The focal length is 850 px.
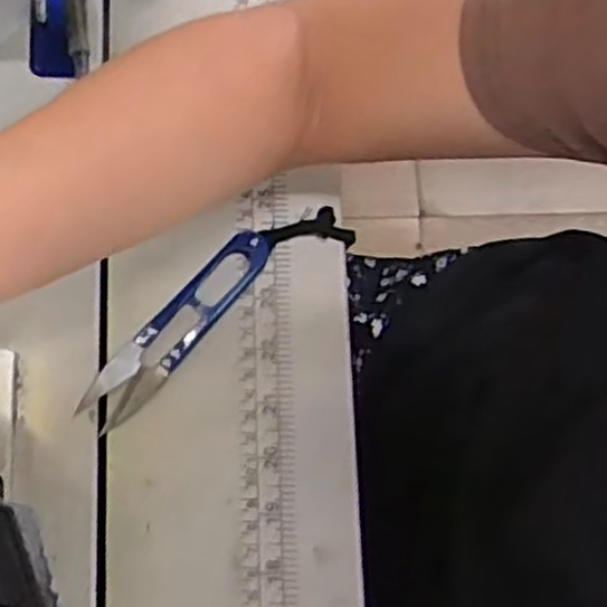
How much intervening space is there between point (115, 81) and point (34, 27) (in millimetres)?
168

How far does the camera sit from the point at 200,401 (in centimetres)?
40.1

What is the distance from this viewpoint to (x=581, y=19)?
10.71 inches

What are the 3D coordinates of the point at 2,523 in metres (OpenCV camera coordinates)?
(-0.074, 0.055, 0.202)

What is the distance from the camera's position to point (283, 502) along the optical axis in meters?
0.392

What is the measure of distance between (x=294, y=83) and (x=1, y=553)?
0.206 meters

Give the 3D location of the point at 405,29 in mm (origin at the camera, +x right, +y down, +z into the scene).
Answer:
(37, -102, 322)

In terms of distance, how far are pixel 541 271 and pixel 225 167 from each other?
295 millimetres

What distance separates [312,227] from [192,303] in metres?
0.069

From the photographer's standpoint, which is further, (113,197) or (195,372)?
(195,372)

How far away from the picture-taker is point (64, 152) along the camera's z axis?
0.285 metres

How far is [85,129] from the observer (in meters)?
0.293

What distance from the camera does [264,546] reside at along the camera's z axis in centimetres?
38.7

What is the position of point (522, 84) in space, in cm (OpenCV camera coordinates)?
(7.1, -7.1, 28.7)

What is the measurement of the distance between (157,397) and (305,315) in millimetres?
82

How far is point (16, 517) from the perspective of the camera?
0.205 m

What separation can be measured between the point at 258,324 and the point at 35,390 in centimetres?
11.2

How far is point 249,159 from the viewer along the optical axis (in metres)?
0.337

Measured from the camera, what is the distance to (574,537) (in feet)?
0.977

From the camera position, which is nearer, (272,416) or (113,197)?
(113,197)

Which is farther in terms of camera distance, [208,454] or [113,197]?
[208,454]
